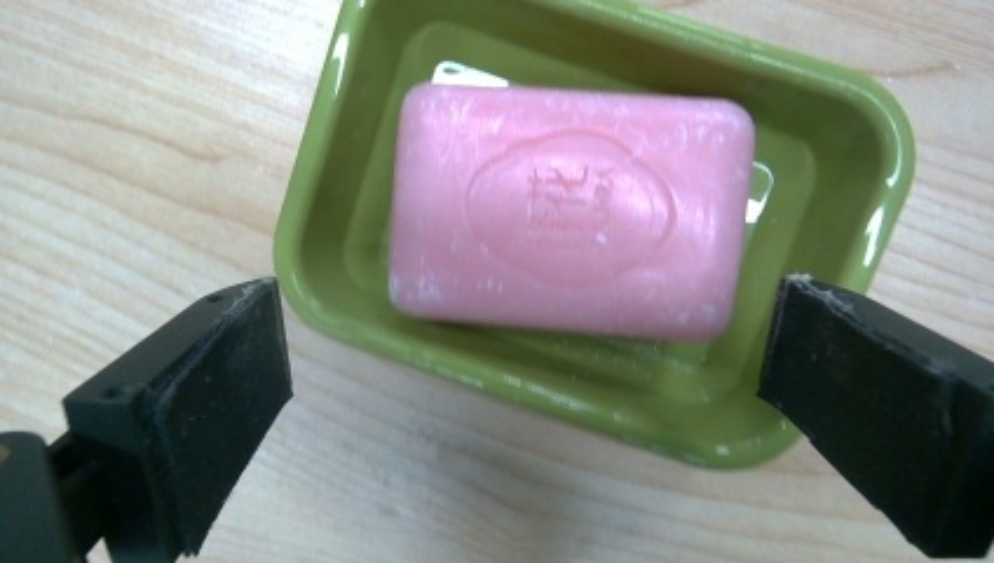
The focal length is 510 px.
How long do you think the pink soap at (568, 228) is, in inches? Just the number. 2.8
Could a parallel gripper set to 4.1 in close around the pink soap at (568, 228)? Yes
